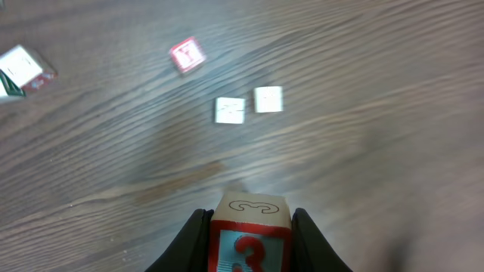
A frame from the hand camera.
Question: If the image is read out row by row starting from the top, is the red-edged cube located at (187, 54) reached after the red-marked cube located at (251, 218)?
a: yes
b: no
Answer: b

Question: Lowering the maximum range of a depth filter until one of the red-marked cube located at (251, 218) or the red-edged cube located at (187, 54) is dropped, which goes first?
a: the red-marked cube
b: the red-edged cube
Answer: b

